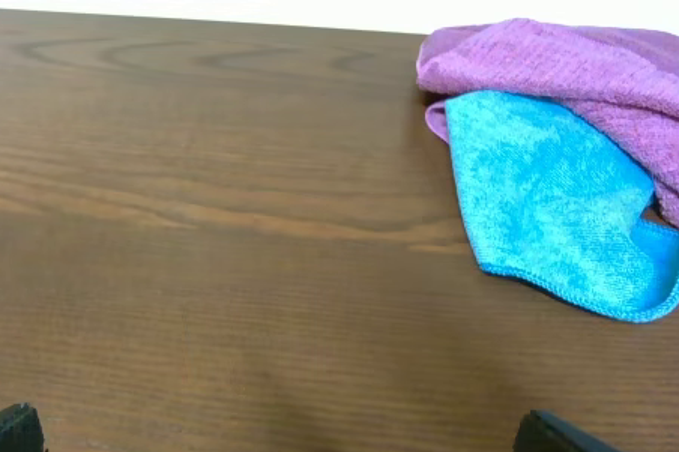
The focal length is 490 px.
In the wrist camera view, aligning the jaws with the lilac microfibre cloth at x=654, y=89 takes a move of 25 centimetres right and 5 centimetres up.
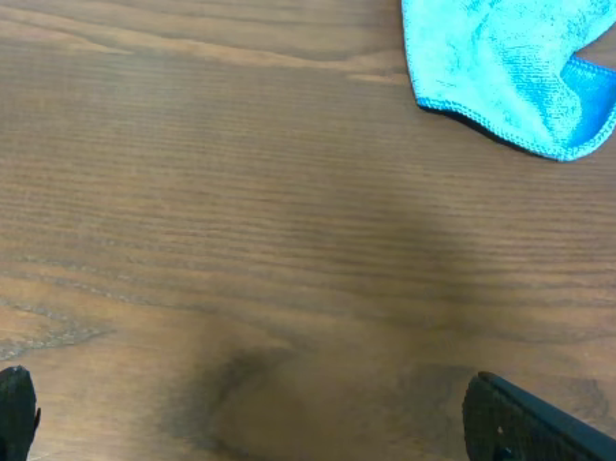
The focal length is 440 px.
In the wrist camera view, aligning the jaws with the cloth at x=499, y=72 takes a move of 16 centimetres right and 5 centimetres up.
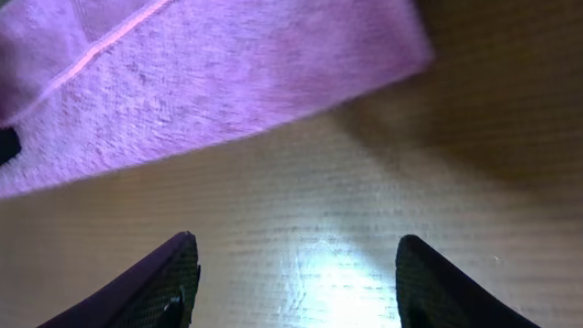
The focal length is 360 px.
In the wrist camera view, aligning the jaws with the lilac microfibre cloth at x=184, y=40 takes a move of 6 centimetres left and 4 centimetres up.
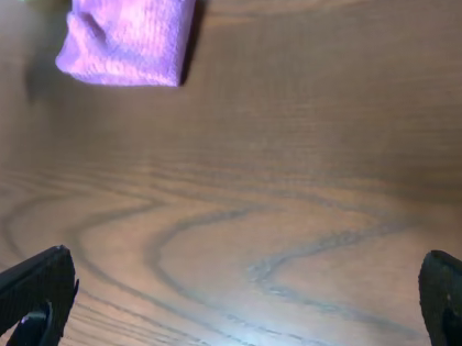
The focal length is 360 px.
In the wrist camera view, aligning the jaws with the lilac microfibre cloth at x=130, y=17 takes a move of 12 centimetres left and 4 centimetres up.
